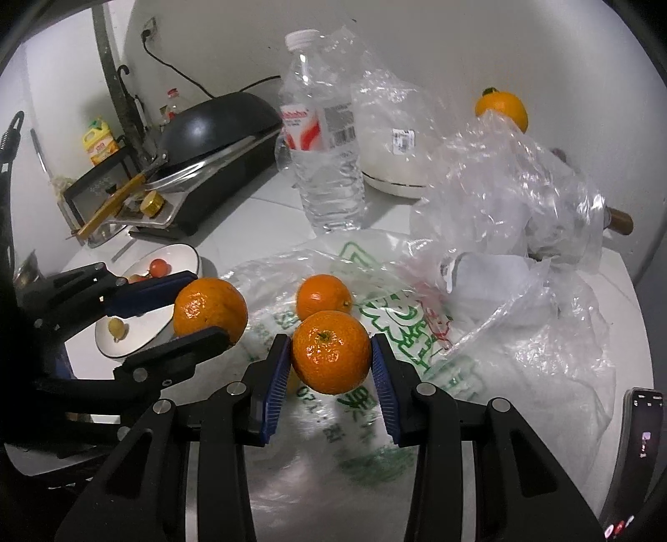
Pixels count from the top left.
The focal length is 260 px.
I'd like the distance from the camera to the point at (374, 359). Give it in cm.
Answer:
Around 10.7 cm.
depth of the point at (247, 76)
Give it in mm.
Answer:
Around 512 mm.
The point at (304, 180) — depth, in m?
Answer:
Around 0.249 m.
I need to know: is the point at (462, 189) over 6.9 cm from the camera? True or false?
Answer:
True.
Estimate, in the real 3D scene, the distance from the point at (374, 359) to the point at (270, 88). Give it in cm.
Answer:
Around 67.6 cm.
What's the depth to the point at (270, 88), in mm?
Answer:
Around 519 mm.
